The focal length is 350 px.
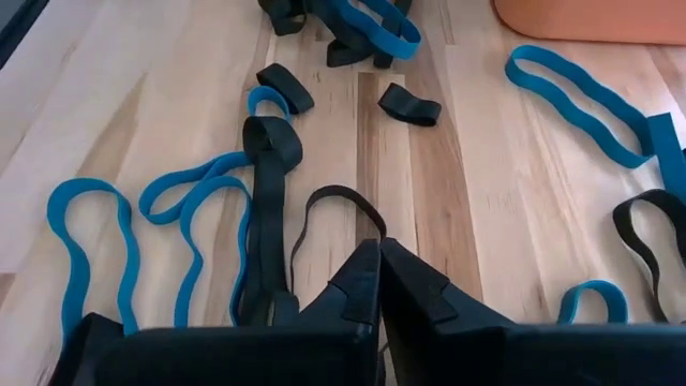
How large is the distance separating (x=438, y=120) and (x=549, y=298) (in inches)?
6.43

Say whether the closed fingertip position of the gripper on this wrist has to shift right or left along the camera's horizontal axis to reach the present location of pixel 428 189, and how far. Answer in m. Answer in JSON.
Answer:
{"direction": "right", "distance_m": 0.051}

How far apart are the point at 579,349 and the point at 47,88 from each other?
0.40m

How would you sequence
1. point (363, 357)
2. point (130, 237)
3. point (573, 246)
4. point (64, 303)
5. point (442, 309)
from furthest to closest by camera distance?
point (573, 246) > point (130, 237) > point (64, 303) > point (442, 309) > point (363, 357)

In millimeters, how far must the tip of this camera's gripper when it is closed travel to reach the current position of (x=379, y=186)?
164

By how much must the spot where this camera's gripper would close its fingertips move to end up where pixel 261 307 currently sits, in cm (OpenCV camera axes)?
(-6.3, 4.9, 9.6)

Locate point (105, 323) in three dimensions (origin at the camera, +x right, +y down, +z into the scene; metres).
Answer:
(-0.140, 0.075, 0.197)

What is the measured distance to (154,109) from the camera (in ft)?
0.96

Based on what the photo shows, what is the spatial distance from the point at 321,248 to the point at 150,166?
0.15 meters

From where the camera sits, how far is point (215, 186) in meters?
0.26

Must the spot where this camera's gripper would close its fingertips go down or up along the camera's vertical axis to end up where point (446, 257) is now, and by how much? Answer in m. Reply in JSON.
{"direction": "down", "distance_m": 0.027}

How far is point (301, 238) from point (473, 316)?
192mm

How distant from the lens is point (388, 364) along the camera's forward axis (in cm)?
21.0

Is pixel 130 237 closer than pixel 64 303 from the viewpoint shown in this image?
No

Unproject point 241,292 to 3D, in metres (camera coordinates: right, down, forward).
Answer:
(-0.068, 0.063, 0.220)

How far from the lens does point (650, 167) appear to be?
295 millimetres

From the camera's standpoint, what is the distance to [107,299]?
219mm

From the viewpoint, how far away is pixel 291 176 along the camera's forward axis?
27.0 centimetres

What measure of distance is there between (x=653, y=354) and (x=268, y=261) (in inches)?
8.43

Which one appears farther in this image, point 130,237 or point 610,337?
point 130,237

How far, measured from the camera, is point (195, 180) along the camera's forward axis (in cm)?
26.2

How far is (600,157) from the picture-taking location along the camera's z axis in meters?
0.30

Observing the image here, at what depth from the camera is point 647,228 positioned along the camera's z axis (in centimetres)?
26.7

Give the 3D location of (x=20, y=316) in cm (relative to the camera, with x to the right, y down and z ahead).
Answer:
(-20.2, 7.6, 21.2)

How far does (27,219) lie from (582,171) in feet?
1.39

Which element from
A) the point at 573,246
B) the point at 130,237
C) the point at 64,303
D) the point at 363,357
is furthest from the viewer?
the point at 573,246

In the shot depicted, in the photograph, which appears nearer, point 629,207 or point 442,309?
point 442,309
